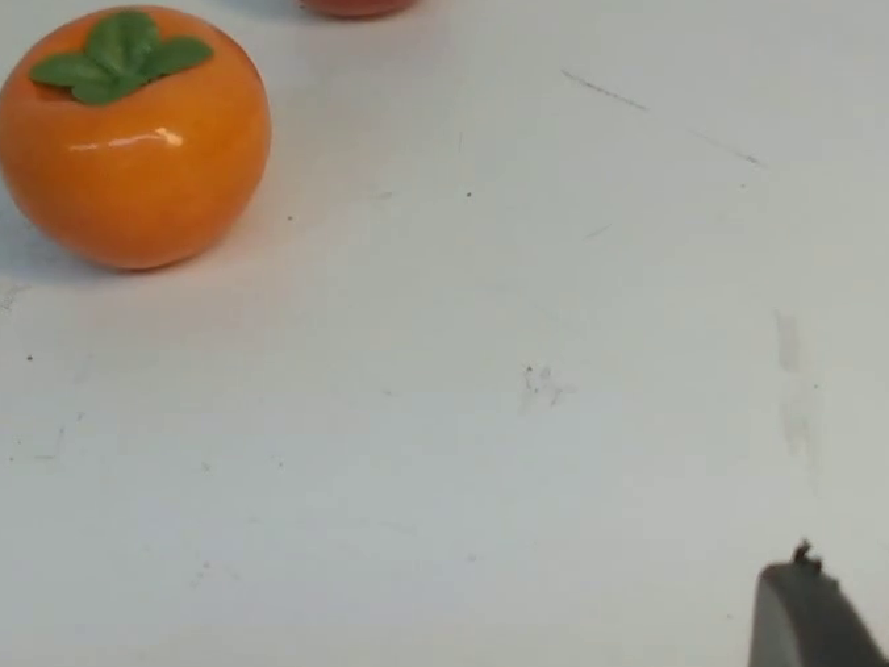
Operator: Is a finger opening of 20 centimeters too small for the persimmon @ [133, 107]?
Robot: No.
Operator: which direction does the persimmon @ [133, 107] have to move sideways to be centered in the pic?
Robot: right
